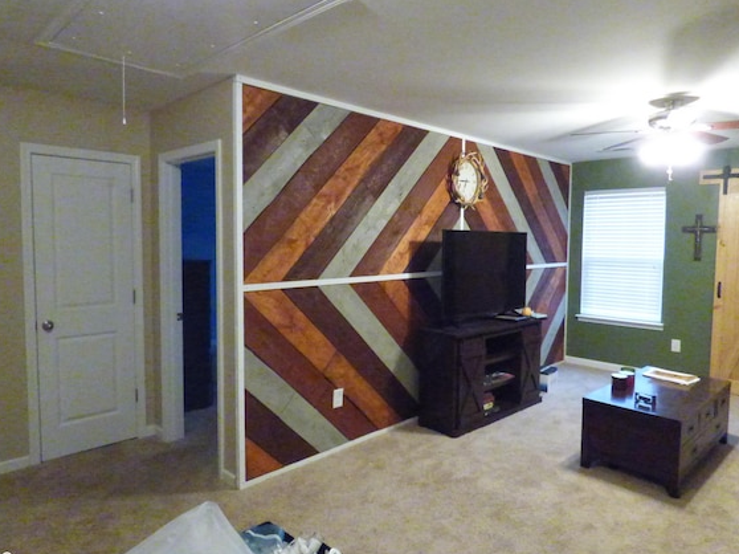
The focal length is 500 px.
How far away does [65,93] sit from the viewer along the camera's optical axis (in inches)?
127

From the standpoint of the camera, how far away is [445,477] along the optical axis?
311cm

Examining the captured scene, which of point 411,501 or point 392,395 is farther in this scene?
point 392,395

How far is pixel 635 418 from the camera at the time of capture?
9.77ft

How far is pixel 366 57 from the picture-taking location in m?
2.50

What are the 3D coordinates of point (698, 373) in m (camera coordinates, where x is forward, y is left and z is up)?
(4.98, -3.34, -0.97)

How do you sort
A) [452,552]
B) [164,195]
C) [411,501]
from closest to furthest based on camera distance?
[452,552], [411,501], [164,195]

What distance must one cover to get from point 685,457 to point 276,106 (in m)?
3.18

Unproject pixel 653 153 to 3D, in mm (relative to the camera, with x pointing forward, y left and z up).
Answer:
(3149, -1828, 796)

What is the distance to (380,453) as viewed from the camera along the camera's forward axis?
136 inches

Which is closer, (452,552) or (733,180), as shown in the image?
(452,552)

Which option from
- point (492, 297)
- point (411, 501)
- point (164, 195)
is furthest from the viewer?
point (492, 297)

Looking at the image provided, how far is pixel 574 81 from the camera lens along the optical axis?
2.80 meters

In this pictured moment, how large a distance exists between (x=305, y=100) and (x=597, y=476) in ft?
9.80

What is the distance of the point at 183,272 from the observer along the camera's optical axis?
13.8 feet

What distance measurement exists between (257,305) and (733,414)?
4.08 m

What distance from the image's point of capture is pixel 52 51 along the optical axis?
249 centimetres

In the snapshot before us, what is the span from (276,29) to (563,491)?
288 cm

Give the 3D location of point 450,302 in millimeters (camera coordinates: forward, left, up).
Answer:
(3828, -627, -198)

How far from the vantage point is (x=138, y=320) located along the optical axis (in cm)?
372

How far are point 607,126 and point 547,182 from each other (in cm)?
150

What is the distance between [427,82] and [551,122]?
4.60 feet

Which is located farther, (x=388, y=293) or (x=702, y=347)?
(x=702, y=347)
